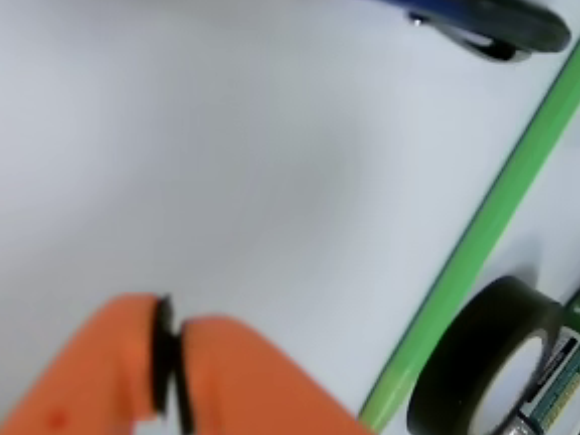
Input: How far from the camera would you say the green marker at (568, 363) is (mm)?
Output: 284 millimetres.
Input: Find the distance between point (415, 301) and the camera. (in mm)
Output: 190 millimetres.
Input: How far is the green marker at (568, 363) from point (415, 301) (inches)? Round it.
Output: 5 inches.
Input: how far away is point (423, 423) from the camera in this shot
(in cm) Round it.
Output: 22 centimetres.
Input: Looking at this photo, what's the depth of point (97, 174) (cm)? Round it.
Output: 9 centimetres.
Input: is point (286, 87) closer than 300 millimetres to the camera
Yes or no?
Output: Yes.
